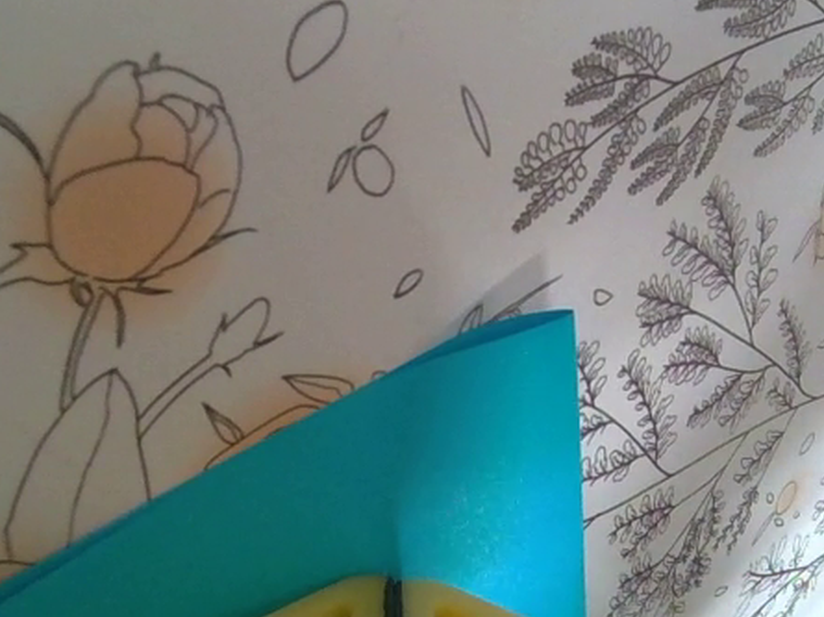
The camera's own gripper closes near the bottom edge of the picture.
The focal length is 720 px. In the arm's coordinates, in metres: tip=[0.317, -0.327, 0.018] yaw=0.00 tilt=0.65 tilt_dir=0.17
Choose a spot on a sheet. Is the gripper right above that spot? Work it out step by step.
Sheet: pixel (336, 501)
Spot straight below the gripper: (382, 606)
Error right in the picture ~ -0.007 m
Error up in the picture ~ 0.020 m
Picture right, in the arm's axes = (cos(yaw), sin(yaw)) = (cos(0.00), sin(0.00)) = (1.000, 0.000)
Picture up, in the arm's axes = (-sin(yaw), cos(yaw)) = (0.000, 1.000)
Move = error right * picture right + error up * picture up = -0.007 * (1.000, 0.000) + 0.020 * (0.000, 1.000) = (-0.007, 0.020) m
Target = tip + move = (0.317, -0.327) + (-0.007, 0.020) = (0.310, -0.307) m
Distance to move = sqrt((-0.007)**2 + 0.020**2) = 0.021 m
Lined up (within 0.02 m)? 0.021 >= 0.02, so no
